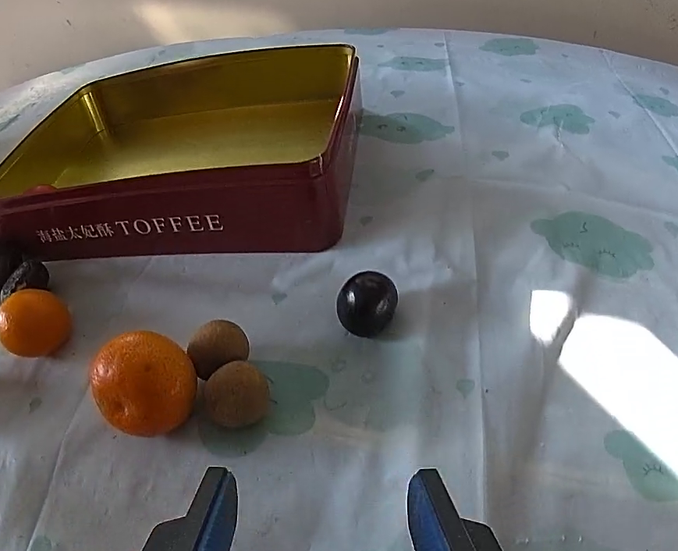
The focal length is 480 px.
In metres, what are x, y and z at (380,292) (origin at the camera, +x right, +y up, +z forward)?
(0.016, -0.007, 0.190)

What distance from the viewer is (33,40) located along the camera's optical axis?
0.67 meters

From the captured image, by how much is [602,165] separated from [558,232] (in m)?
0.09

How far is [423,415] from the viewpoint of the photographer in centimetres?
17.0

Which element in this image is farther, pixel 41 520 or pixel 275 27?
pixel 275 27

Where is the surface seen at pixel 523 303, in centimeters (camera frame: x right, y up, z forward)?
(8.2, -1.0, 20.4)

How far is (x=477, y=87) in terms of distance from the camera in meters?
0.37

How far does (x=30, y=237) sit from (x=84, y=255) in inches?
1.55

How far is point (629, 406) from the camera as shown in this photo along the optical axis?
0.16 m

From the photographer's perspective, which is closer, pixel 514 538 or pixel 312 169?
pixel 514 538

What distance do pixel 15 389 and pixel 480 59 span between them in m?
0.46

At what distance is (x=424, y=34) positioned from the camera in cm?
48.2

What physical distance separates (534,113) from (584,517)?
0.29 metres

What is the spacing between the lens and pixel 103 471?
0.16 meters

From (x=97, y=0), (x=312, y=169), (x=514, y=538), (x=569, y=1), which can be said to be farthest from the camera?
(x=97, y=0)

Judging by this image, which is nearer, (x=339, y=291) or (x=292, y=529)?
(x=292, y=529)

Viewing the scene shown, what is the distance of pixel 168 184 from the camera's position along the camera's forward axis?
217 millimetres

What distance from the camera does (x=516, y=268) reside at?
0.719 ft

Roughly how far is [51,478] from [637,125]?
458 mm

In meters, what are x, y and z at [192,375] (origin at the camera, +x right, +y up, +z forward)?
(-0.054, -0.035, 0.167)

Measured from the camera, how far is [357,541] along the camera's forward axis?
138 mm

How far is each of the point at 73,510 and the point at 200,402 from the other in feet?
0.23

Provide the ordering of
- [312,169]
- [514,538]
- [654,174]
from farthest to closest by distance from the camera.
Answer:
[654,174] → [312,169] → [514,538]
